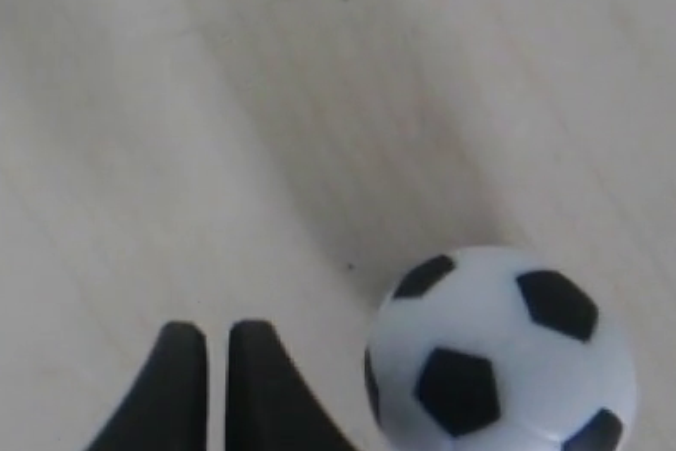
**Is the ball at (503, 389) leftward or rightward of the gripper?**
Right

